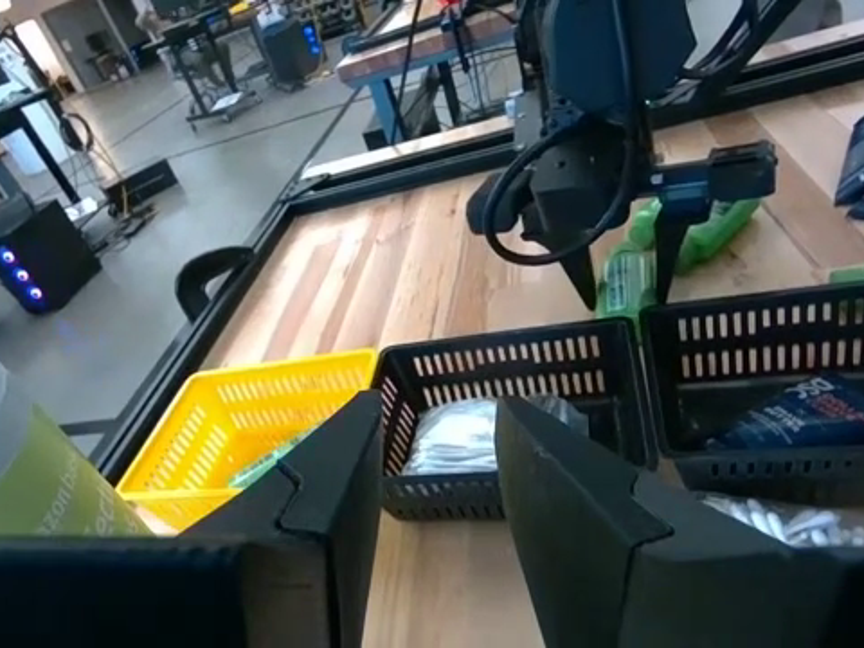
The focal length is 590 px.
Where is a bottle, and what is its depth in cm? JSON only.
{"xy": [629, 269], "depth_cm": 41.1}
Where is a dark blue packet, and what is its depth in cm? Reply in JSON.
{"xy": [821, 414], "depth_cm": 28.2}
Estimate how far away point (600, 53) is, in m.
0.262
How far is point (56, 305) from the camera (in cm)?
342.9
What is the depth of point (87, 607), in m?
0.034
